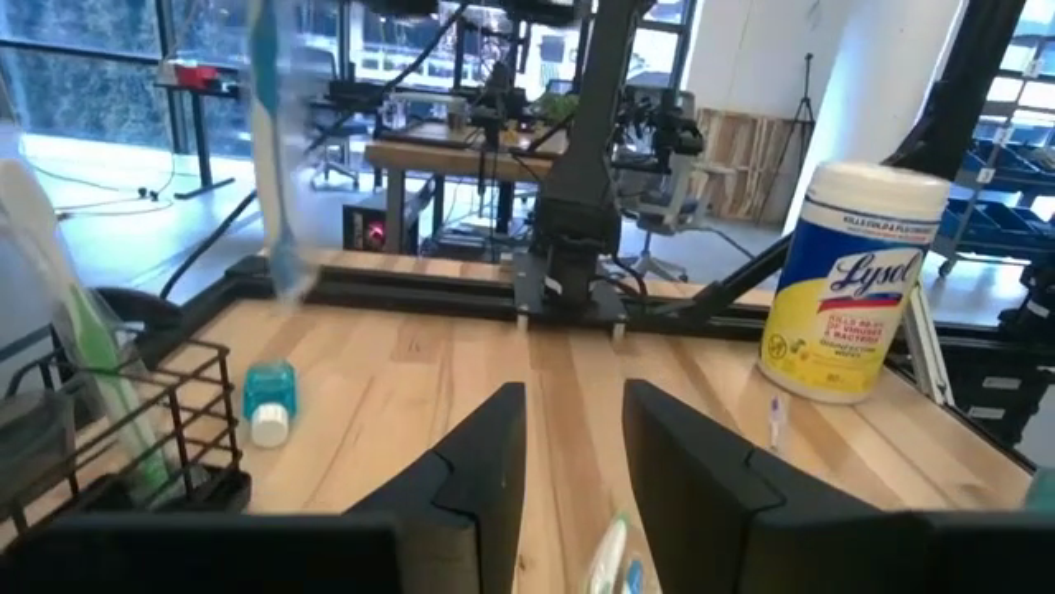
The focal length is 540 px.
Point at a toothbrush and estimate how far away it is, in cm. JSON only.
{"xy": [104, 357], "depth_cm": 24.9}
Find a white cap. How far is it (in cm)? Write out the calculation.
Position in the image: (269, 426)
Endpoints: (269, 403), (269, 447)
Size in the image = 447 - 403 = 44 px
Actual size: about 3.0 cm
Distance from the camera = focal length * actual size / size in the image = 540 * 3.0 / 44 = 36.8 cm
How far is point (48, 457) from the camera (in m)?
0.24
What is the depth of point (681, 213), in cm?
293.5
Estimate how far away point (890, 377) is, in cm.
57.2
